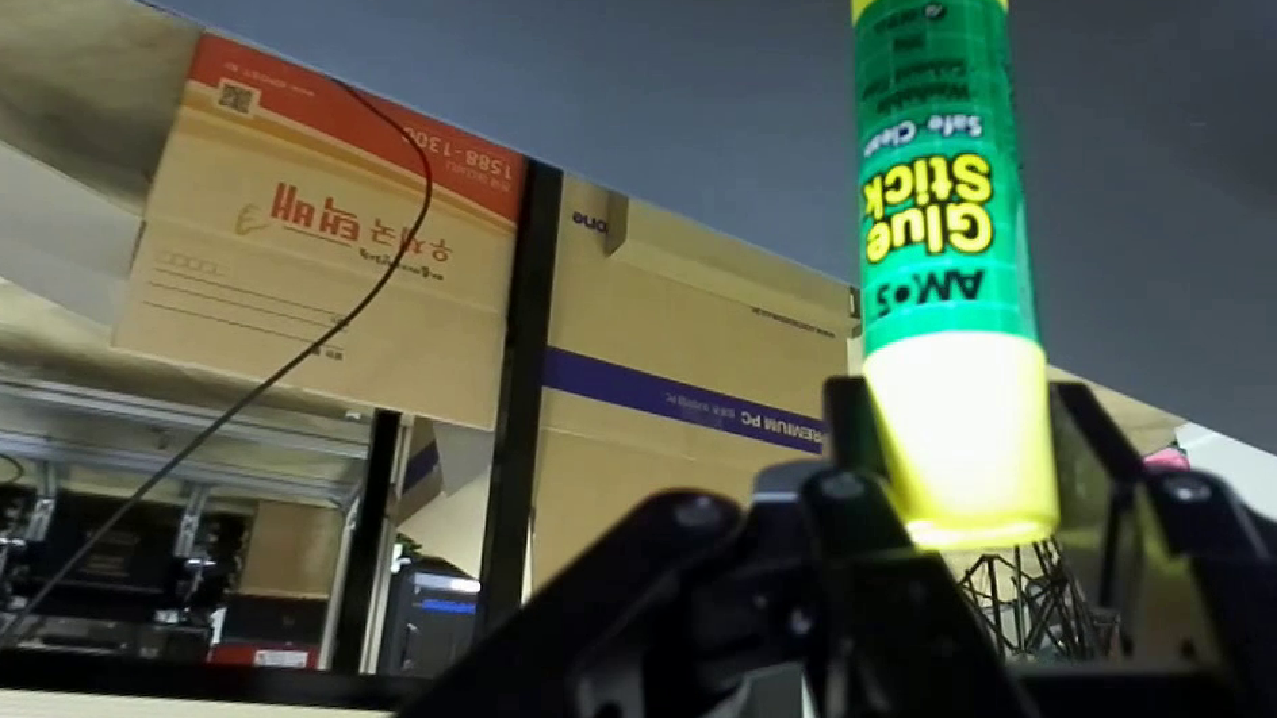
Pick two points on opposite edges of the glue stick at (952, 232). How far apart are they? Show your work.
True span ≈ 2.8 cm
Endpoints: (861, 242), (1026, 224)
Apparent span = √((1026 - 861)² + (242 - 224)²) = 166 px
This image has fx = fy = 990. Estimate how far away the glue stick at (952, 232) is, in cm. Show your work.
Distance from the camera = focal length × true span / apparent span = 990 × 2.8 / 166 = 16.7 cm
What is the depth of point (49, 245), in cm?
114.0
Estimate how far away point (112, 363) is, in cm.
197.0
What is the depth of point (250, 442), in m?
2.34
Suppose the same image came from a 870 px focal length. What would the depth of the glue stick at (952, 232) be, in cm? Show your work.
Distance from the camera = focal length × true span / apparent span = 870 × 2.8 / 166 = 14.7 cm
